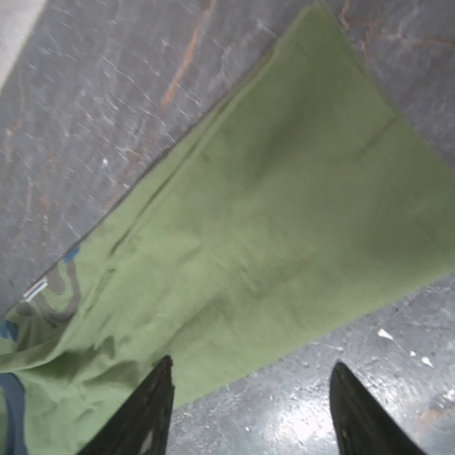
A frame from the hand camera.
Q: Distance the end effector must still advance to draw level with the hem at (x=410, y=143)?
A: 3.3 inches
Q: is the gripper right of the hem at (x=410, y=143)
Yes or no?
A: no
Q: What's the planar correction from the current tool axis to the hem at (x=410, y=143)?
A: 3.3 inches to the right, 2.5 inches up
